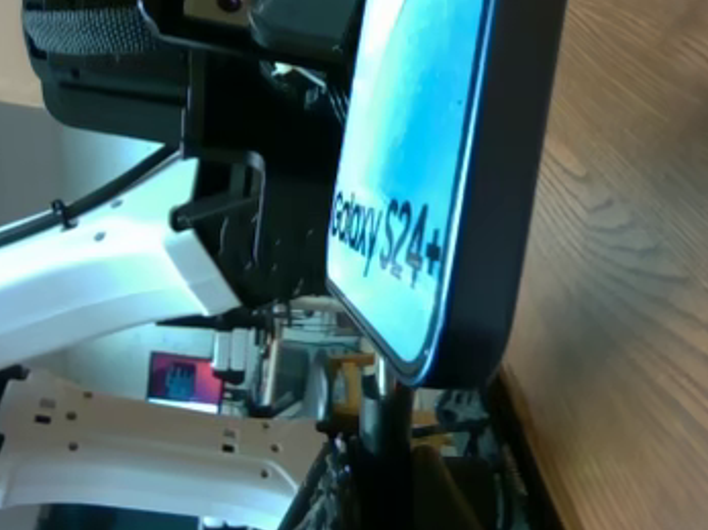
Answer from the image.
> What's the distance from my viewpoint to the phone @ (437, 113)?
6.9 cm
> What's the distance from my viewpoint to point (458, 206)?
6.1 cm
> What's the distance from my viewpoint to point (643, 343)?
37.1 cm
> What's the distance from my viewpoint to point (117, 90)?
23.4 cm
> What's the distance from my viewpoint to point (588, 206)?
44.3 cm
> What's the distance from my viewpoint to point (447, 121)?
6.5 cm
> Distance of the phone @ (437, 113) relative to point (458, 206)?
1.3 cm
